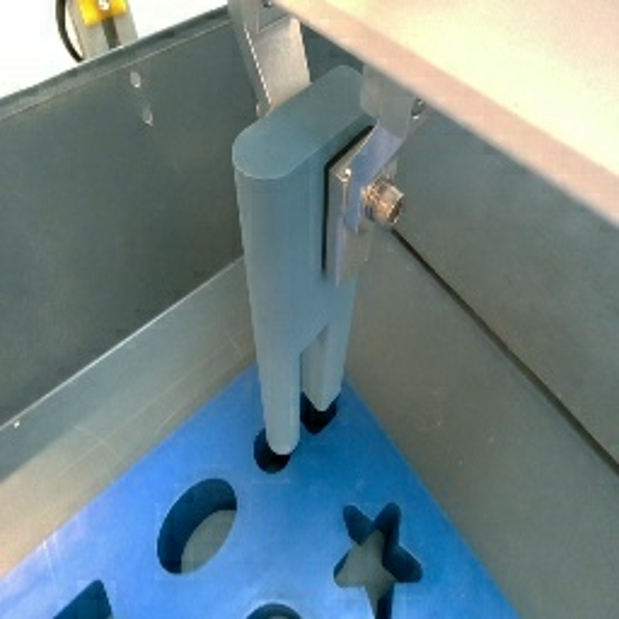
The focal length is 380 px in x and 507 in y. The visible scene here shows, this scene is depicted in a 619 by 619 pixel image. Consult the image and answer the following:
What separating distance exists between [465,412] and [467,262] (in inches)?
3.94

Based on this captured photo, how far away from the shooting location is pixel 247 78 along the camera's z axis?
0.299 m

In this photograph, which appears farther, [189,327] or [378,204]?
[189,327]

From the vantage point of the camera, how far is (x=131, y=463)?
26.8cm

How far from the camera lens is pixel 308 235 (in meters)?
0.124

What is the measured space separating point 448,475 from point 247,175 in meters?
0.233

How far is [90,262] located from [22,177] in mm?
59

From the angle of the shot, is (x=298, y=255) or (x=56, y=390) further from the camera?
(x=56, y=390)

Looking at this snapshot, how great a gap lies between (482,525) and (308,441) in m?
0.131

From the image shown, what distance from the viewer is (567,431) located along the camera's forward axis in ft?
0.926

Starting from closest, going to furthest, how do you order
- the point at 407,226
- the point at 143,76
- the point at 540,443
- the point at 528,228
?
1. the point at 143,76
2. the point at 540,443
3. the point at 528,228
4. the point at 407,226

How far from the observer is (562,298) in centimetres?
28.6

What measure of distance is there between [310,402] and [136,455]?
0.440 feet

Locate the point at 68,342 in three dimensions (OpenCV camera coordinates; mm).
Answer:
(-179, 19, 287)

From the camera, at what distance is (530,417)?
0.943 ft

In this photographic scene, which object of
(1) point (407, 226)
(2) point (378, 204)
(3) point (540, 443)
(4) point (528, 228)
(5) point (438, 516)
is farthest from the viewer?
(1) point (407, 226)

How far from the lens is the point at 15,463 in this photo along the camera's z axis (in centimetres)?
26.7

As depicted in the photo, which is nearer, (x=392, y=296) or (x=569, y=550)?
(x=569, y=550)

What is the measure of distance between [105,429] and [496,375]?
12.06 inches

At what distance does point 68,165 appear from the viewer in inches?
9.71

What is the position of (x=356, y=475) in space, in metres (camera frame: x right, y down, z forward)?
(0.031, 0.072, 0.217)

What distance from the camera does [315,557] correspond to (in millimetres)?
197

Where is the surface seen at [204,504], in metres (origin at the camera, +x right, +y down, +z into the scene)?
(-0.060, 0.090, 0.231)
